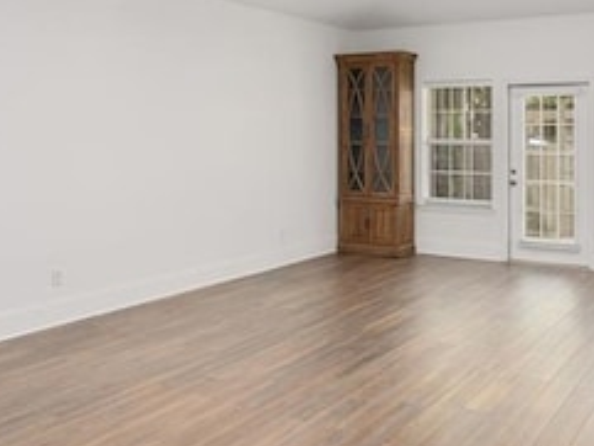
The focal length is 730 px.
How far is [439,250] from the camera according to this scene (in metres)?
8.63

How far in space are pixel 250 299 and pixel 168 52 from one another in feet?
7.53

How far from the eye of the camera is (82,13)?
569 cm

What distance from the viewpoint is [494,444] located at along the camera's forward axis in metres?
3.54

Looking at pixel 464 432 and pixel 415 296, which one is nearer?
pixel 464 432

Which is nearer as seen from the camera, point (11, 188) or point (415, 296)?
point (11, 188)

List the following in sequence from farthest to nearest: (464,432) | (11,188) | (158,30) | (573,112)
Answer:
1. (573,112)
2. (158,30)
3. (11,188)
4. (464,432)

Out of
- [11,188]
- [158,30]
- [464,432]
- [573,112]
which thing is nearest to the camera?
[464,432]

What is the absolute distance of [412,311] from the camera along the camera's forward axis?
238 inches

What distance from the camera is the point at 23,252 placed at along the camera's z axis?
547 centimetres

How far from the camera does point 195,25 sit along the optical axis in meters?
6.73

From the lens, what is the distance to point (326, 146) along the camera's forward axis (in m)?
8.71

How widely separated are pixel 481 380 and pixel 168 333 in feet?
7.52

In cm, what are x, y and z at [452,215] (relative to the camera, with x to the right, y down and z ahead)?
(184, -11, 854)

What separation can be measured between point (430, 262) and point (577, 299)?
6.86 ft

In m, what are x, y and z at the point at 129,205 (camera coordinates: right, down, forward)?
(-1.38, -0.17, 6.27)

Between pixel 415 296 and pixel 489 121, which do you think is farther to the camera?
pixel 489 121

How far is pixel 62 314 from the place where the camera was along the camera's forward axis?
19.0 ft

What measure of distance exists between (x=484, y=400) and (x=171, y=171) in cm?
363

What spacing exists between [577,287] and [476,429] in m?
3.57

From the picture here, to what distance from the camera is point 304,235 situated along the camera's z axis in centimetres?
844

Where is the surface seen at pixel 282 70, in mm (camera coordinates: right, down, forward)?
(-148, -1691, 7891)

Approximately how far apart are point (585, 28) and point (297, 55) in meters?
3.14
